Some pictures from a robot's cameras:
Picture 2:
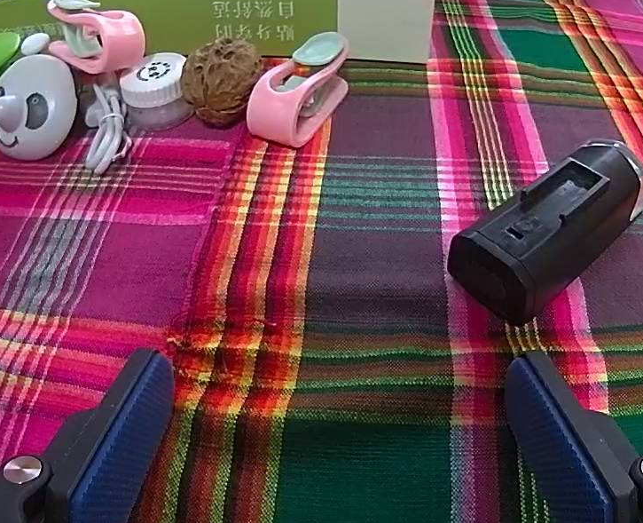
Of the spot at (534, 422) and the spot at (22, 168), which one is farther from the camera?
the spot at (22, 168)
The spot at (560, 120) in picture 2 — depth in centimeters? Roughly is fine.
19 cm
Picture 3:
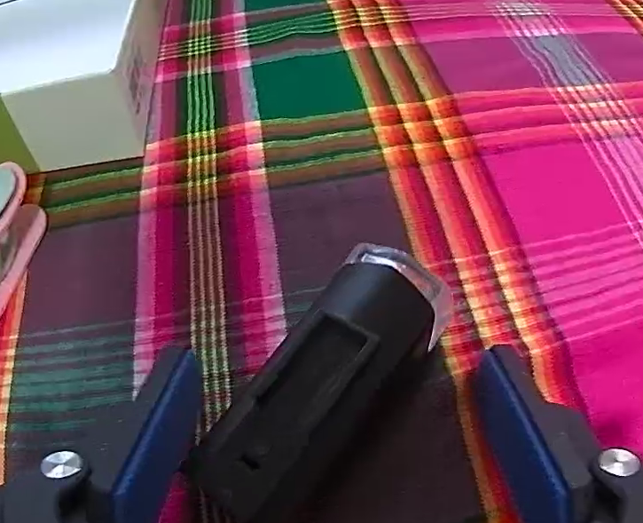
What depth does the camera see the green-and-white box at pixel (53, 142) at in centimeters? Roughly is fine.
16 cm
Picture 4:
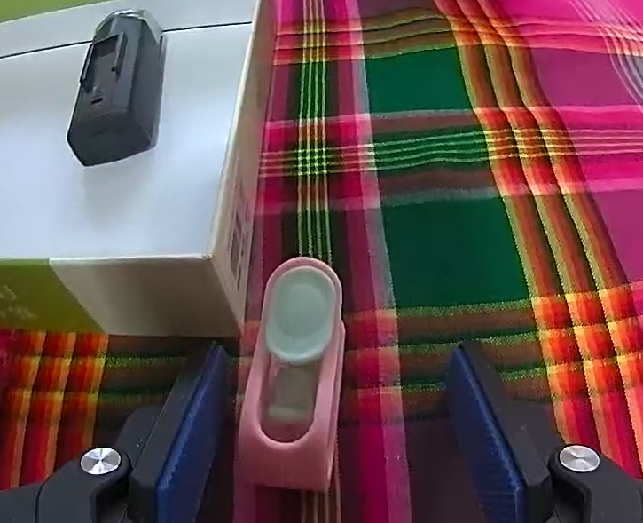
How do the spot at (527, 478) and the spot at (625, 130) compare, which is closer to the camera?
the spot at (527, 478)
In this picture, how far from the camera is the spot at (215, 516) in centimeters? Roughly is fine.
11 cm
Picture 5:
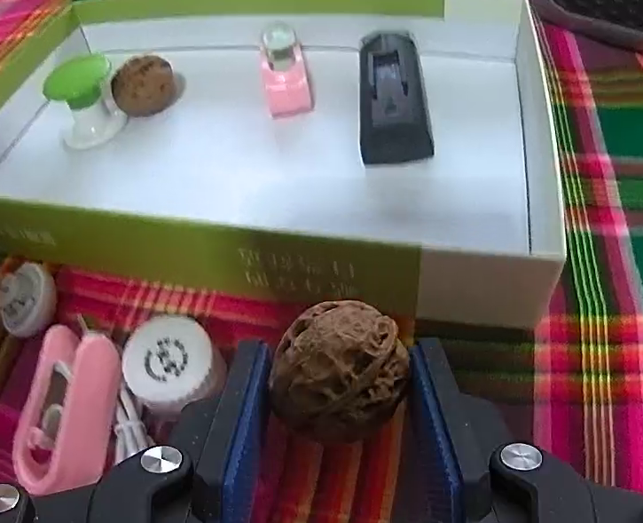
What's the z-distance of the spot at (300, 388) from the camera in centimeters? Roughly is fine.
11 cm
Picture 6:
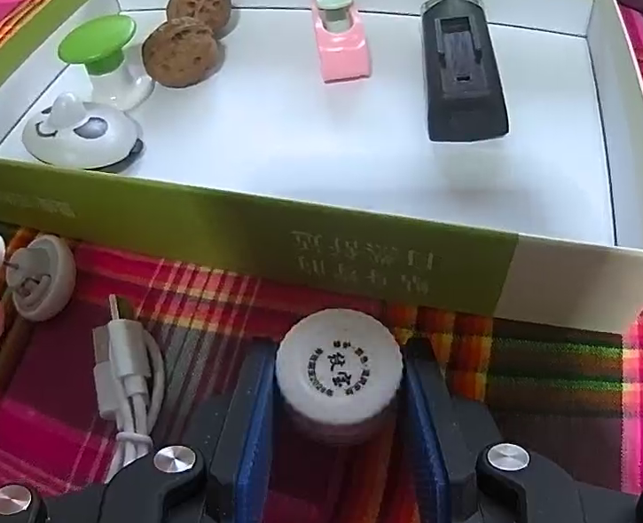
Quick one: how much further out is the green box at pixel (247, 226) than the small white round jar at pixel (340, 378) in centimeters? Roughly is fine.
2 cm
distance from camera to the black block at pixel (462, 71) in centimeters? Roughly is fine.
16 cm
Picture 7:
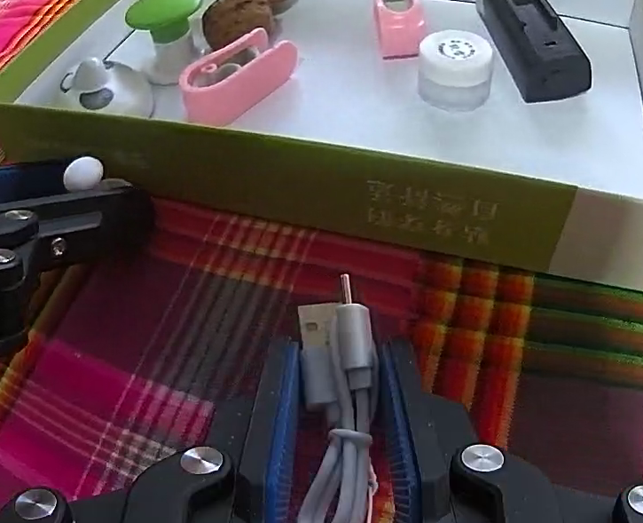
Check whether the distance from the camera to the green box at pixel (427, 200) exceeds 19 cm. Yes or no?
no
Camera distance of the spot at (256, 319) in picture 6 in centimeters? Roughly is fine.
15 cm
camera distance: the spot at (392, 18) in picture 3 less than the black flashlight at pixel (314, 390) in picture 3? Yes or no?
no
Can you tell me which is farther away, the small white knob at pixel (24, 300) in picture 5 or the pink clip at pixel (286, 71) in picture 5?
the pink clip
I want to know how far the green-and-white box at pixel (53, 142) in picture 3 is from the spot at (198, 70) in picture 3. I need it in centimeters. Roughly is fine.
6 cm
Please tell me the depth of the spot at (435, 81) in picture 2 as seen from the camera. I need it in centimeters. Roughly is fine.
20 cm
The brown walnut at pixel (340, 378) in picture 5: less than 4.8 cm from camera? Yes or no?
no
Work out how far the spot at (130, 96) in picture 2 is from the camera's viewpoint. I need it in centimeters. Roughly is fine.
18 cm
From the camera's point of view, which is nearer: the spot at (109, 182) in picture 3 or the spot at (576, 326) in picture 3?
the spot at (576, 326) in picture 3
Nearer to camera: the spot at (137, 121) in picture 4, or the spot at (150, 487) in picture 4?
the spot at (150, 487) in picture 4
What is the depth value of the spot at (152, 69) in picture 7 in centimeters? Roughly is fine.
21 cm
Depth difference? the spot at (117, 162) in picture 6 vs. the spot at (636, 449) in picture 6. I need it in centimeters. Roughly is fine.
6 cm
